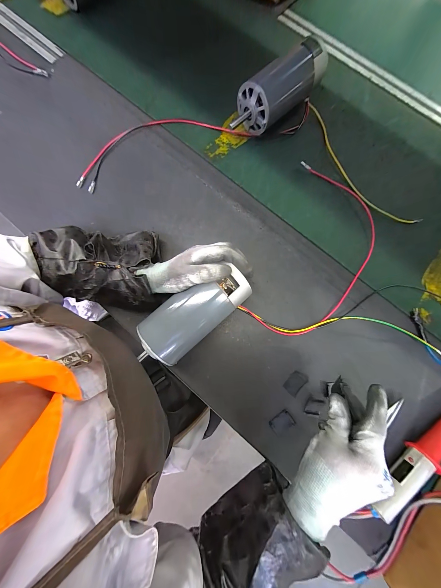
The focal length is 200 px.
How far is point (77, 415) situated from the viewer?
183 millimetres

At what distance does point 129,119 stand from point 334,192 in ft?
1.492

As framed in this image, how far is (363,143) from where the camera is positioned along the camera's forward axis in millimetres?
418

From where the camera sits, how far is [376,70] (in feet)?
1.424

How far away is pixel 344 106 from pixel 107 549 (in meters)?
0.757

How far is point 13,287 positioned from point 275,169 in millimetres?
462

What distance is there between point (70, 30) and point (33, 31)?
8.4 cm

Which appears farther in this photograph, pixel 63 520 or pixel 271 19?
pixel 271 19

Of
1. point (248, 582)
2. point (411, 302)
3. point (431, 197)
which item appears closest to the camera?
point (248, 582)

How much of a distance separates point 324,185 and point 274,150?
12.5cm

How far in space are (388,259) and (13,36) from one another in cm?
93.6

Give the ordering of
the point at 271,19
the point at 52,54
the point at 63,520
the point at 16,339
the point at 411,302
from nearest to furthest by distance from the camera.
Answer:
the point at 63,520, the point at 16,339, the point at 411,302, the point at 52,54, the point at 271,19

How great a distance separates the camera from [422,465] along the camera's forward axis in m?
0.281

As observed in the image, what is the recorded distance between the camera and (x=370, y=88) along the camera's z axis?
0.438 meters

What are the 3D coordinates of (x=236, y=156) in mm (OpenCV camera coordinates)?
(33, -279, 401)

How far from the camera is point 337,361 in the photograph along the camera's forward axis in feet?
1.106

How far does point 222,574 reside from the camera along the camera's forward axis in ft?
0.700

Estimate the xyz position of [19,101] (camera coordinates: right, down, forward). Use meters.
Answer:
(-0.424, -0.406, 0.415)

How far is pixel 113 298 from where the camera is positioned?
0.321 metres

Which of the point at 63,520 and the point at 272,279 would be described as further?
the point at 272,279

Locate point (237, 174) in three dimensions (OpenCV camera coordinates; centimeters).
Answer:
(3.3, -23.7, 39.0)

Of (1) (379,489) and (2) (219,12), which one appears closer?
(1) (379,489)

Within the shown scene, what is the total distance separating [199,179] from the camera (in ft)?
1.286
